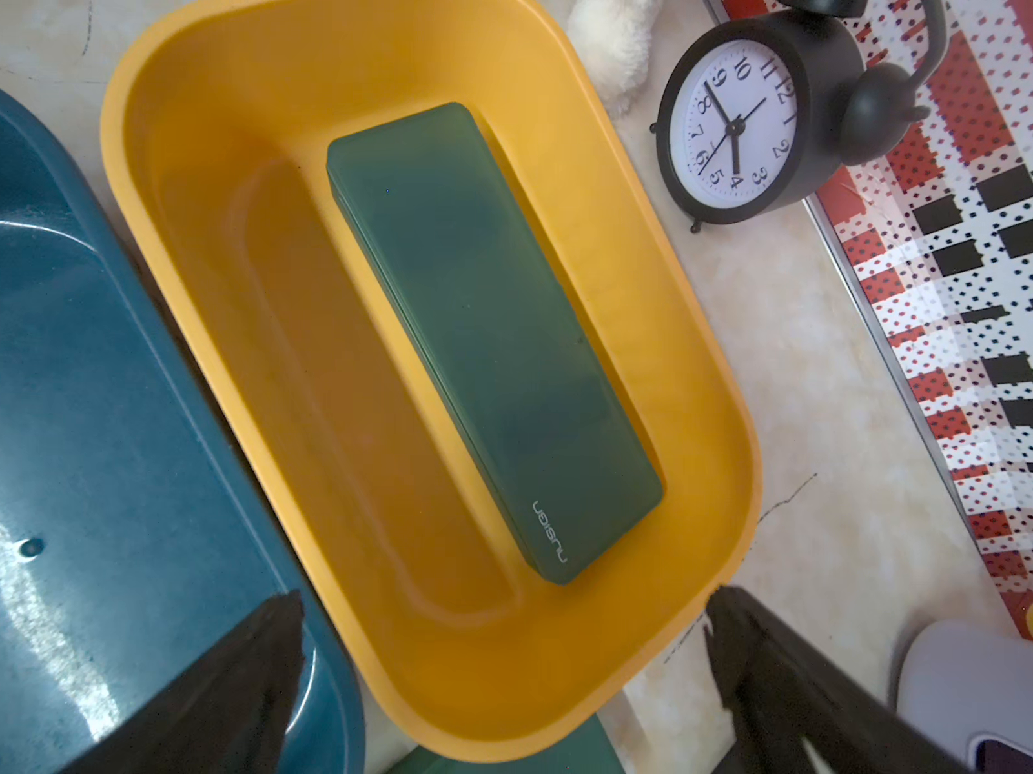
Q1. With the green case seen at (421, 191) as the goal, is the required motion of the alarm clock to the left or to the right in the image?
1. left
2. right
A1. 1.

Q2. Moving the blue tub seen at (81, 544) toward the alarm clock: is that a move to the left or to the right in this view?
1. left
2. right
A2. 2.

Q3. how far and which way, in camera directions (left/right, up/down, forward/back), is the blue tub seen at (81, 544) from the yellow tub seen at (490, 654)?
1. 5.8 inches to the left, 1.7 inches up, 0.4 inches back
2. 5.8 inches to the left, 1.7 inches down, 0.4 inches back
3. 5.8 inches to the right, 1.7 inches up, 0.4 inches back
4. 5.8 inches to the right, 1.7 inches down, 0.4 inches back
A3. 1.

